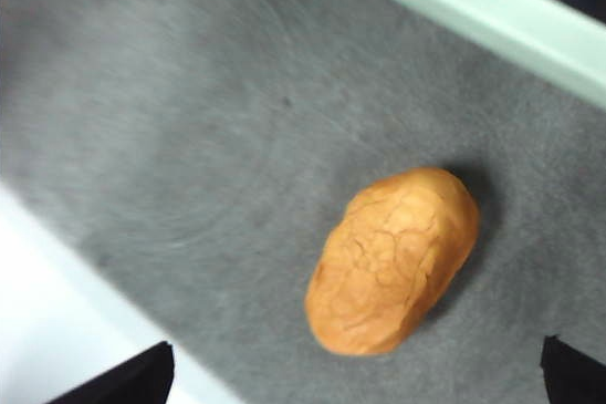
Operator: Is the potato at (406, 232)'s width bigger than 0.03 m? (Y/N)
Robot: Y
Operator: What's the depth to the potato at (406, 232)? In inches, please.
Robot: 7.8 in
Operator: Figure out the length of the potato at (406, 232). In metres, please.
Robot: 0.087 m
